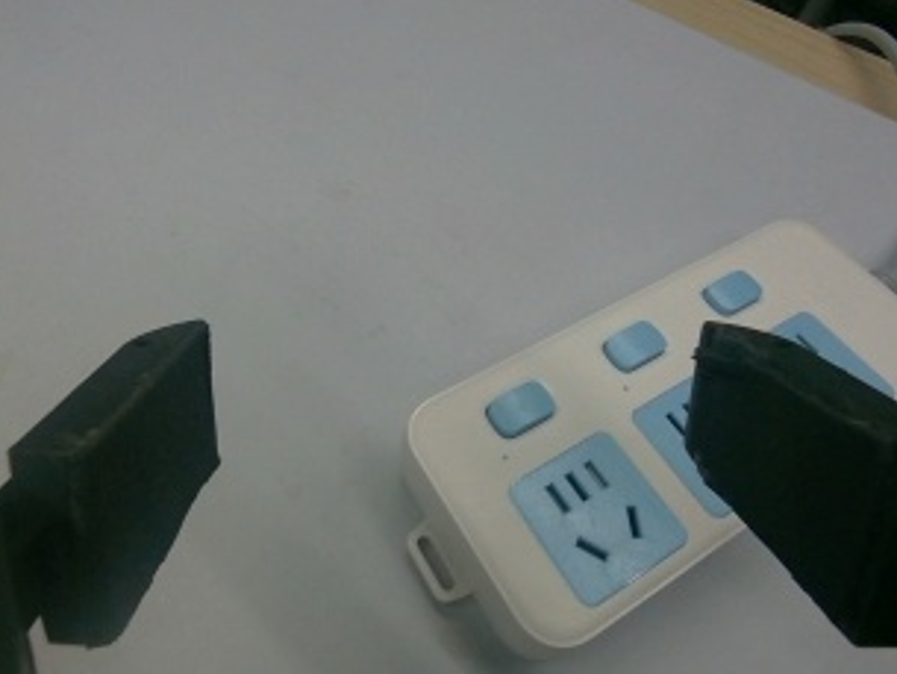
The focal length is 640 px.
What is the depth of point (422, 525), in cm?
18.1
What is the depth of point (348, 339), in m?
0.221
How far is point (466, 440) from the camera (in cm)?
17.1
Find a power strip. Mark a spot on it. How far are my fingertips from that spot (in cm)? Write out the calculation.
Where the fingertips would meet: at (443, 357), depth: about 11.2 cm
Power strip: at (574, 510), depth: about 16.1 cm
Ahead = object depth - fingertip depth = 16.1 - 11.2 = 4.9 cm
Right of the fingertips: about 3.7 cm
Down from the fingertips: about 4.2 cm
Straight-line distance = sqrt(ahead^2 + right^2 + down^2) = sqrt(4.9^2 + 3.7^2 + 4.2^2) = 7.4 cm
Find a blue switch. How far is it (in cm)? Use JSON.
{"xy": [633, 345], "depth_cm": 18.7}
